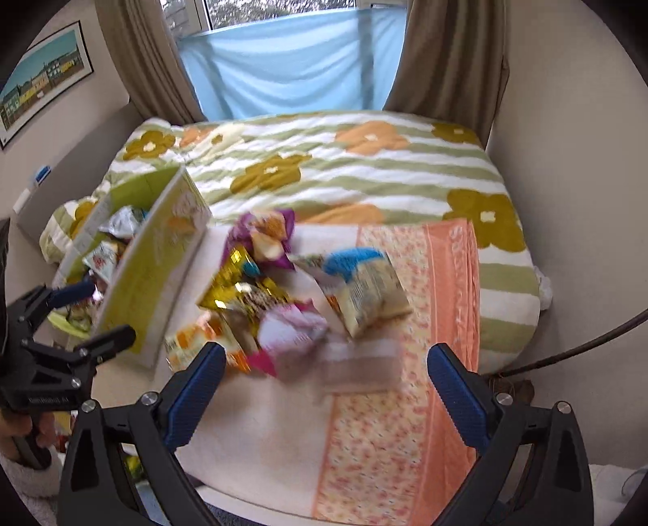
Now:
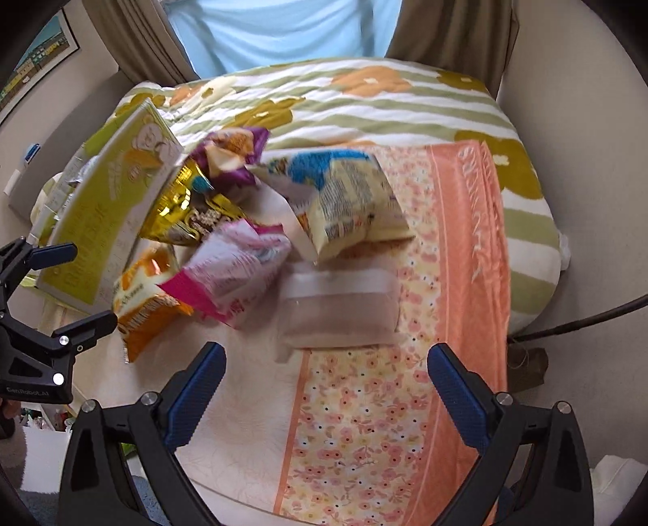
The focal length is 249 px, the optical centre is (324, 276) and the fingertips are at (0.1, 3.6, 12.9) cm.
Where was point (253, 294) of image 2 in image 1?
[297, 357]
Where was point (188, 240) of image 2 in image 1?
[243, 315]
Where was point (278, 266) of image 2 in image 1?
[318, 338]
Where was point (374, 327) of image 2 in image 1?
[385, 378]
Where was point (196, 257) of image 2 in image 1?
[262, 334]
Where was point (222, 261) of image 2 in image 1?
[287, 341]
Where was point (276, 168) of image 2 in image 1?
[314, 262]
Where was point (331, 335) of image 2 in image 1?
[355, 385]
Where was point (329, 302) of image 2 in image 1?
[354, 363]
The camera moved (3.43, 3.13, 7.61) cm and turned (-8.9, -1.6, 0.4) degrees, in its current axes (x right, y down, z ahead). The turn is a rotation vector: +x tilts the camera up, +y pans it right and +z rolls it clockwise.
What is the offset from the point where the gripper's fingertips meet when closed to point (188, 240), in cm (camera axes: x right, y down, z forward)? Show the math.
Match in image 1: (243, 315)
Lens distortion: too large to triangulate
Depth: about 18.6 cm
Right of the camera: about -11.5 cm
Down from the camera: about -3.0 cm
From the fingertips = (right, down, depth) - fingertips = (-11.5, -3.0, 18.6) - (0.1, 3.6, 12.9) = (-11.6, -6.6, 5.7) cm
Between the fingers? no
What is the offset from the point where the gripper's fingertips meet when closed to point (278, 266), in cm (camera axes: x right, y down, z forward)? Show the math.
Match in image 1: (318, 338)
Lens distortion: small
Corrected for the turn = (318, 338) rotated by (8.9, 1.6, -0.4) degrees = (325, 298)
Disparity in x = 325 - 278 = 47 px
Pixels from centre = 325 - 324 = 1 px
Depth = (focal length * move right - pixels from centre * move ahead) / disparity = (249 * 3.43 - 1 * 7.61) / 47 = (854.07 - 7.61) / 47 = 846.46 / 47 = 18.0 cm
Right of the camera = (x - centre x) * depth / focal length = (278 - 324) * 18.0 / 249 = -3.3 cm
Down from the camera = (y - centre y) * depth / focal length = (266 - 276) * 18.0 / 249 = -0.7 cm
From the fingertips = (right, down, depth) - fingertips = (-3.3, -0.7, 18.0) - (0.1, 3.6, 12.9) = (-3.4, -4.3, 5.1) cm
Between the fingers? no
